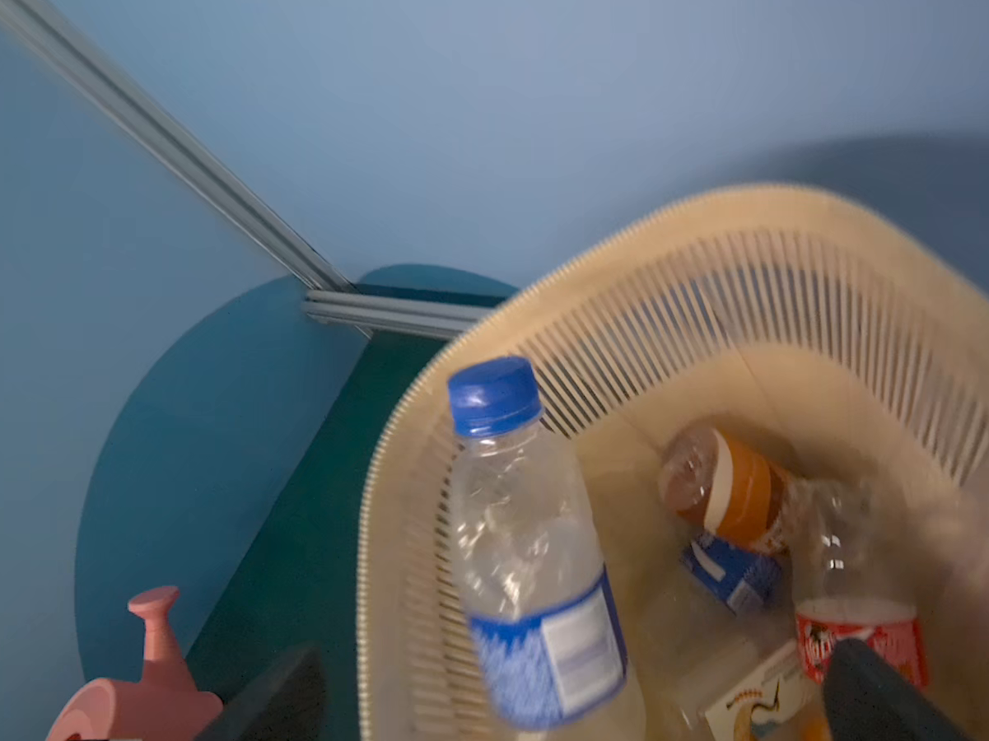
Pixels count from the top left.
Since the beige slatted bin at pixel column 763, row 310 won't move, the blue-capped bottle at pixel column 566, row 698 must go to the right in the image to meet it.
In this shot, the vertical image direction of the blue-capped bottle with respect to the beige slatted bin at pixel column 763, row 310 is down.
